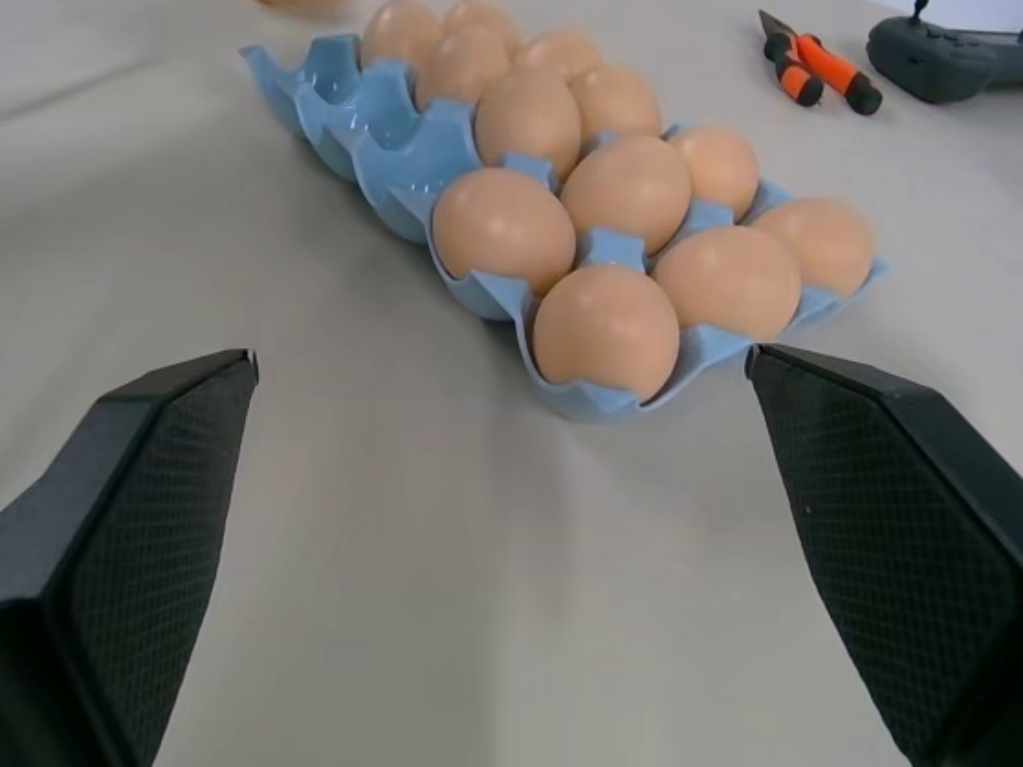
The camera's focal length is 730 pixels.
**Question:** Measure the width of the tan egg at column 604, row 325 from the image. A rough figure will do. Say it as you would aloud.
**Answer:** four centimetres

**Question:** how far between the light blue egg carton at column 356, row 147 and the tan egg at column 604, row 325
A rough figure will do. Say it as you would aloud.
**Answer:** eleven centimetres

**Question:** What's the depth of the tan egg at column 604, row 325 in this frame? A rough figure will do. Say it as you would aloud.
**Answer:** nineteen centimetres

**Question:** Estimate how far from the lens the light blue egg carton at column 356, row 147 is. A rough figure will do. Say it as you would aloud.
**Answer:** twenty-five centimetres

